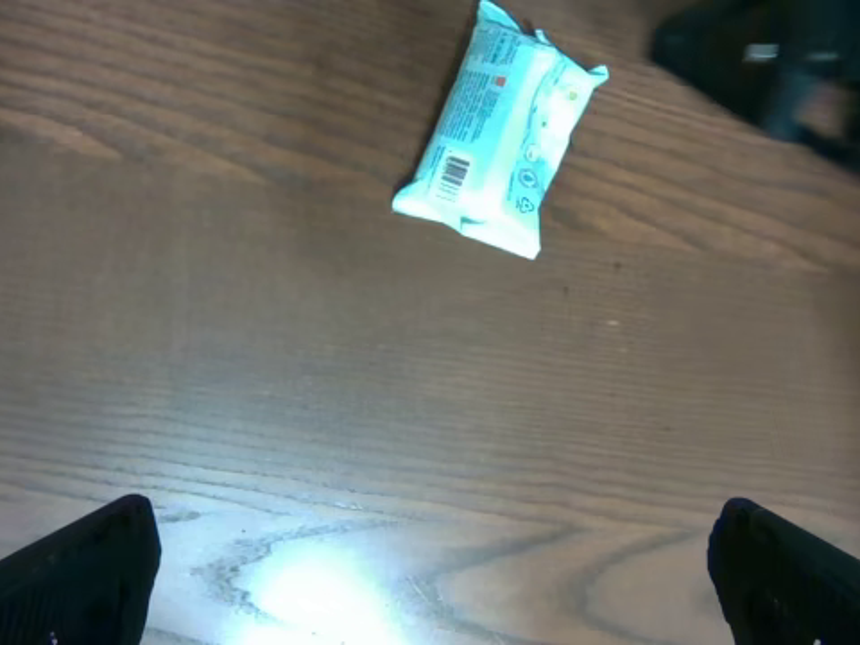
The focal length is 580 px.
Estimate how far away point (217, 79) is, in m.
0.314
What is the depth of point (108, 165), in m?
0.303
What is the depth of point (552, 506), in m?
0.353
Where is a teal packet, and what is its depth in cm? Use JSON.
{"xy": [475, 189], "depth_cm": 31.0}
